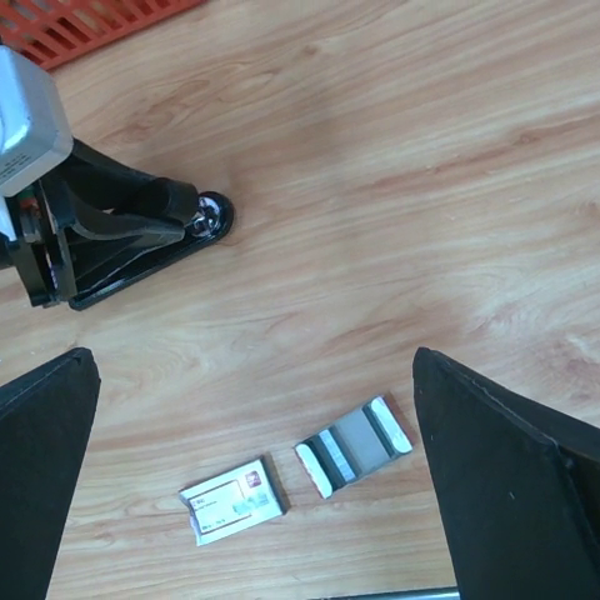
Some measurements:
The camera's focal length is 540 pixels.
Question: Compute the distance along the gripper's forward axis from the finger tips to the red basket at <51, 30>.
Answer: Approx. 13.2 inches.

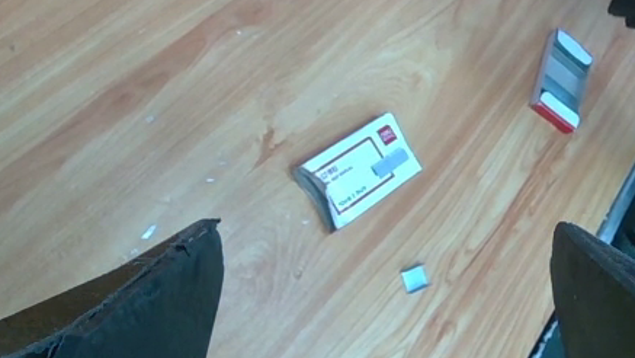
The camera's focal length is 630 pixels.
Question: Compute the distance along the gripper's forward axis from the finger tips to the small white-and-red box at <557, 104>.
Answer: Approx. 9.1 inches.

